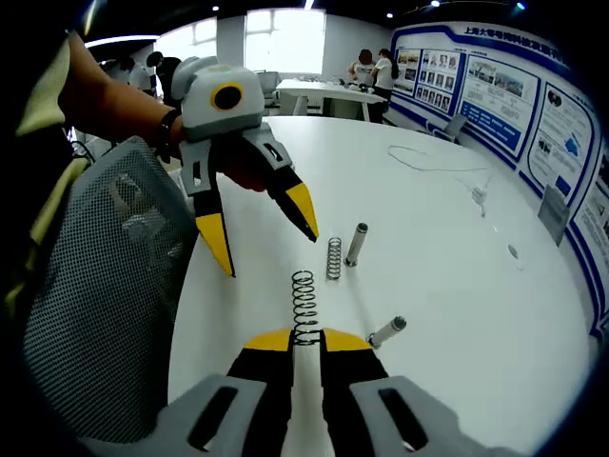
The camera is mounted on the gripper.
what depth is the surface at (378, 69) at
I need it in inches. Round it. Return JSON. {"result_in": 69}
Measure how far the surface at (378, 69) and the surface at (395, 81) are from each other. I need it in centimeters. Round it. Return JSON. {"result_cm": 201}
